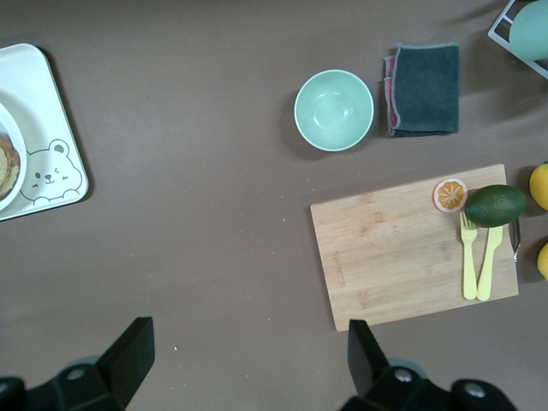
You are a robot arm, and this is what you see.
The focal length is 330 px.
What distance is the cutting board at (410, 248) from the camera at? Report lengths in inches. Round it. about 22 in
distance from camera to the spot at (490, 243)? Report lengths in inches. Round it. about 22 in
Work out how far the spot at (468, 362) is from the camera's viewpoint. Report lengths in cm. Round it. about 61 cm
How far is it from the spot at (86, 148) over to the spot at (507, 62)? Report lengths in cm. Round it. about 71 cm
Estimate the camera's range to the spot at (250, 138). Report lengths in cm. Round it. about 56 cm
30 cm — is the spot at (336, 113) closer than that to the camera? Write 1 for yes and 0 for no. 0
